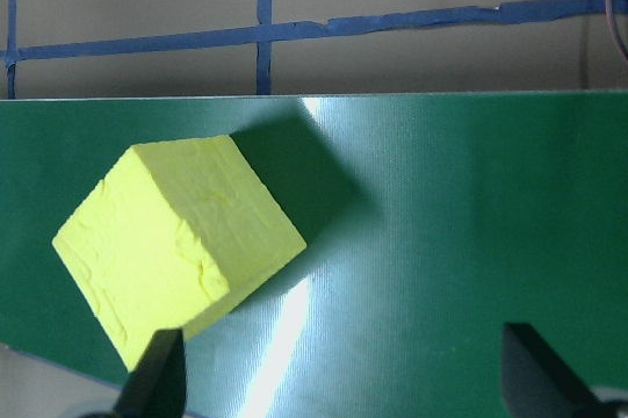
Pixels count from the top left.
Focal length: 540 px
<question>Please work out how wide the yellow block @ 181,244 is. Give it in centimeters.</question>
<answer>8.4 cm</answer>
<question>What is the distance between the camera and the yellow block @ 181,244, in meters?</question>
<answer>0.188 m</answer>
